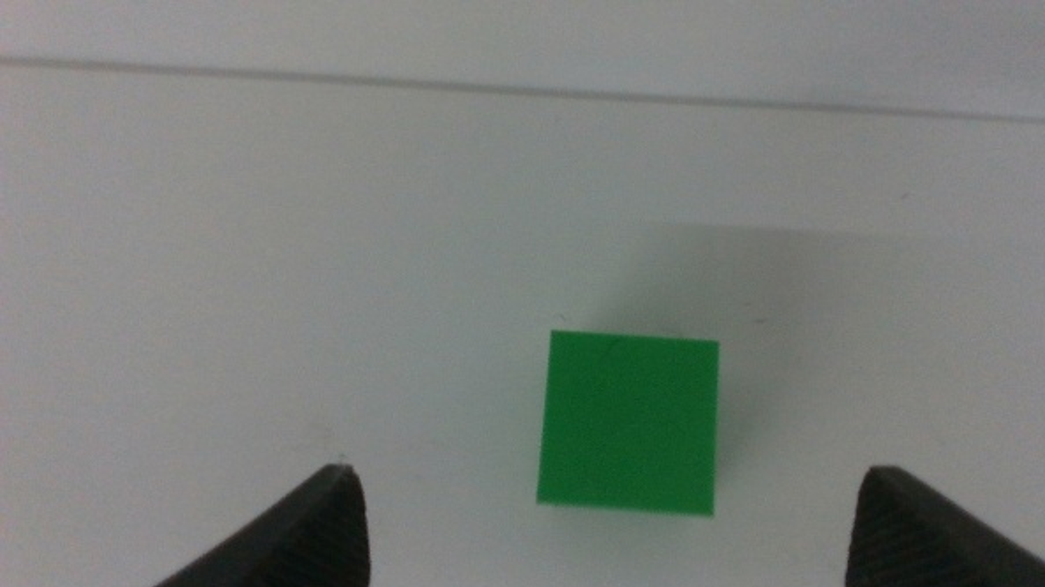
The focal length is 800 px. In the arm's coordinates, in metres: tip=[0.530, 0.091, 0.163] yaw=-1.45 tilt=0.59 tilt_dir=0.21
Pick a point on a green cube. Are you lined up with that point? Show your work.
Green cube: at (628, 443)
Going straight down, the gripper lands at: (610, 516)
Offset right in the picture ≈ 0.006 m
Offset up in the picture ≈ 0.021 m
Picture right, in the arm's axes = (cos(yaw), sin(yaw)) = (cos(-1.45), sin(-1.45)) = (0.121, -0.993)
Picture up, in the arm's axes = (-sin(yaw), cos(yaw)) = (0.993, 0.121)
Move = offset right · picture right + offset up · picture up = 0.006 · (0.121, -0.993) + 0.021 · (0.993, 0.121) = (0.022, -0.003) m
Target = tip + move = (0.530, 0.091) + (0.022, -0.003) = (0.552, 0.088) m
Distance to move = √(0.022² + (-0.003)²) = 0.022 m
Lined up (within 0.02 m)? 0.022 ≥ 0.02, so no
